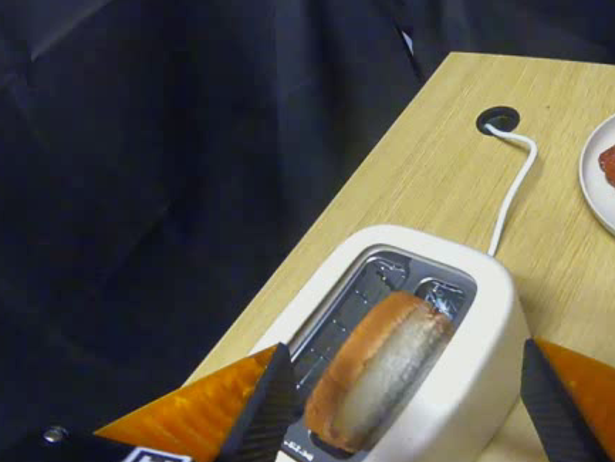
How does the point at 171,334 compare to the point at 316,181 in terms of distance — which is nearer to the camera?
the point at 171,334

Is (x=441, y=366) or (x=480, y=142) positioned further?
(x=480, y=142)

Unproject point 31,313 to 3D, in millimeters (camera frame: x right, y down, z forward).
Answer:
(-465, 174, 671)

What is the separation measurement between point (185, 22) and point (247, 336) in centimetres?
57.5

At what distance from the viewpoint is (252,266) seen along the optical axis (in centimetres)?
93.7

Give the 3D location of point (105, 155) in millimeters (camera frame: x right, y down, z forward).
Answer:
(-328, -123, 692)

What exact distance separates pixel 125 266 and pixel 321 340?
1.933 ft

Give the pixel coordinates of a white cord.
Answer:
(519, 178)

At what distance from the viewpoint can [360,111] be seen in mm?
966

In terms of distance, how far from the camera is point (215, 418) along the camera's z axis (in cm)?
10.8

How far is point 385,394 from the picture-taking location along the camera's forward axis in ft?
0.666

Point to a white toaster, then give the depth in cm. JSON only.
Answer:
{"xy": [449, 370], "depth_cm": 21.5}

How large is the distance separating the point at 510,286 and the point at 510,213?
23.8 cm

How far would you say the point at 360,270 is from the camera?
0.286m

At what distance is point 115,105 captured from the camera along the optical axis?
26.59 inches

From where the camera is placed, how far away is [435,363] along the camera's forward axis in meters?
0.220

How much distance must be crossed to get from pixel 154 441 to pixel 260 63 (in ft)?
2.761

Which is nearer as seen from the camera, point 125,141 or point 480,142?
point 480,142

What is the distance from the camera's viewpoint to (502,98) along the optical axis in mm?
542
